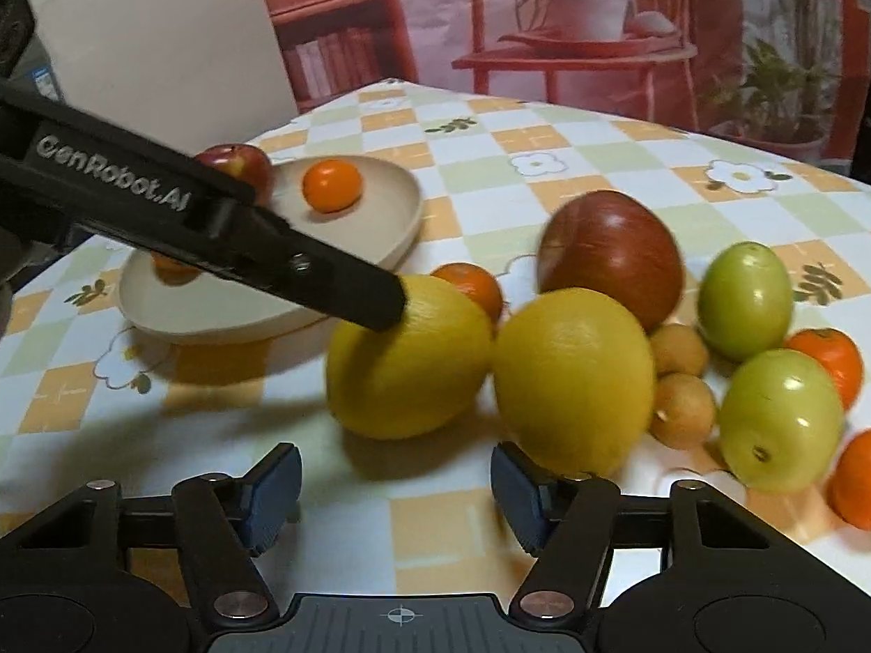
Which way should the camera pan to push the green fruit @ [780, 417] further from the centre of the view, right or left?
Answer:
left
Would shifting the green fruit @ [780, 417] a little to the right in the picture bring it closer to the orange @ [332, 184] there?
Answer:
no
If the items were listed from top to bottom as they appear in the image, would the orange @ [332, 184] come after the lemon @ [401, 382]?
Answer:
no
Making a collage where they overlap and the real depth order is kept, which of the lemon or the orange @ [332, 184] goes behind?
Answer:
the orange
